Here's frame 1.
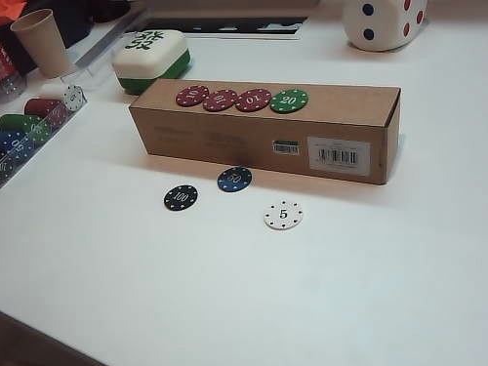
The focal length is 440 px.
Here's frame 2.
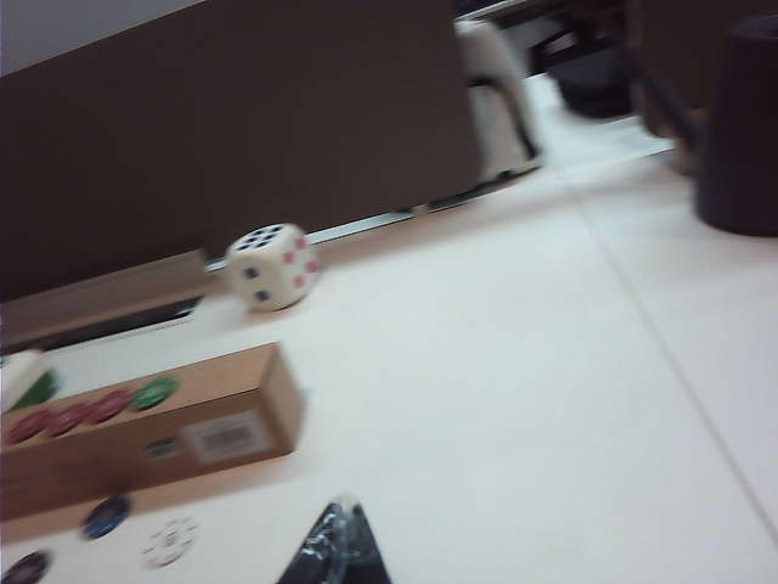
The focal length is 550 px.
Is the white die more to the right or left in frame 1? Right.
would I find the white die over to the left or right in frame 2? Left.
